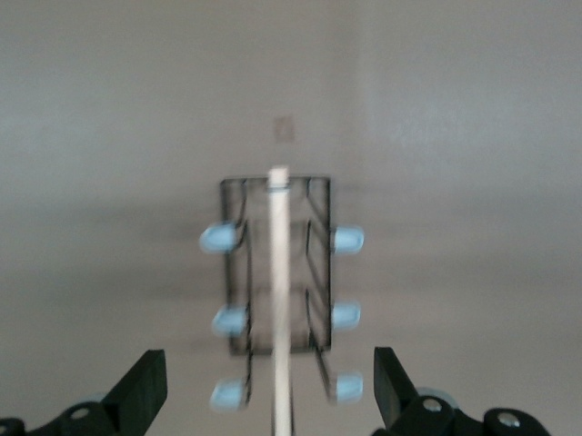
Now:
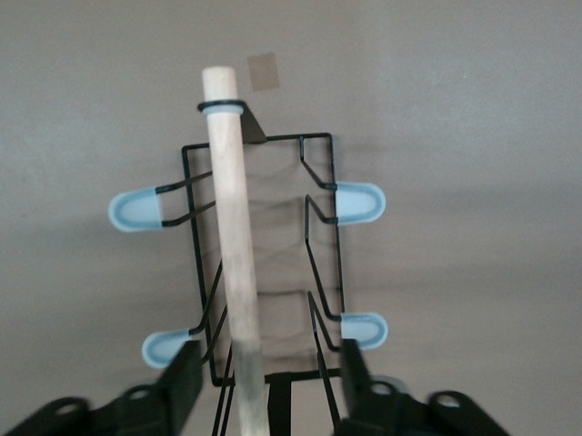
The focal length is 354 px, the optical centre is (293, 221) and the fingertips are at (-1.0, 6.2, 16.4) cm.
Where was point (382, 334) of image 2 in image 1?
[355, 322]
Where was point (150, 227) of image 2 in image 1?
[223, 249]
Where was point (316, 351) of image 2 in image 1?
[309, 333]
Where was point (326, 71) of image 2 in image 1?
[328, 132]
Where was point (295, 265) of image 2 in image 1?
[297, 270]
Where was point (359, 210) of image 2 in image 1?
[348, 244]
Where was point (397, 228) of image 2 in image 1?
[371, 246]
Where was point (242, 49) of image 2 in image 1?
[269, 113]
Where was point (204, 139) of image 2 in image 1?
[237, 176]
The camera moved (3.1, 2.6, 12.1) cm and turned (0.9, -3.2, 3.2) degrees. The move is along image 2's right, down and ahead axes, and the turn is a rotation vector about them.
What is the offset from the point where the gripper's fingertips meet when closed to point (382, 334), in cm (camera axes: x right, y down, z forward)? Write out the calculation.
Match in image 1: (355, 322)
Lens distortion: small, but the parallax is too slight for a reliable depth
Depth ≈ 18.4 cm
Right of the camera = (x - centre x) · depth / focal length = (382 - 293) · 18.4 / 354 = 4.6 cm
Down from the camera = (y - centre y) · depth / focal length = (334 - 221) · 18.4 / 354 = 5.9 cm
Offset = (right, down, depth) - fingertips = (4.6, 5.9, 18.4) - (-1.0, 6.2, 16.4) = (5.6, -0.3, 2.0) cm
Would closing now pinch that exact spot? no
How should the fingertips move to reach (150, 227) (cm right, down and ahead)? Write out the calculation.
Match in image 1: (223, 249)
Lens distortion: small
Corrected for the turn = (223, 249) rotated by (-0.9, 3.2, -3.2) degrees = (245, 258)
Shift in x = 245 - 150 = 95 px
Pixels from centre = 245 - 293 = -48 px
Depth = (focal length · move right - pixels from centre · move ahead) / shift = (354 · 3.1 - (-48) · 12.1) / 95 = (1097.4 - (-580.8)) / 95 = 1678.2 / 95 = 17.7 cm
Right of the camera = (x - centre x) · depth / focal length = (150 - 293) · 17.7 / 354 = -7.1 cm
Down from the camera = (y - centre y) · depth / focal length = (227 - 221) · 17.7 / 354 = 0.3 cm
Offset = (right, down, depth) - fingertips = (-7.1, 0.3, 17.7) - (-1.0, 6.2, 16.4) = (-6.1, -5.9, 1.3) cm
Would closing now pinch that exact spot? no
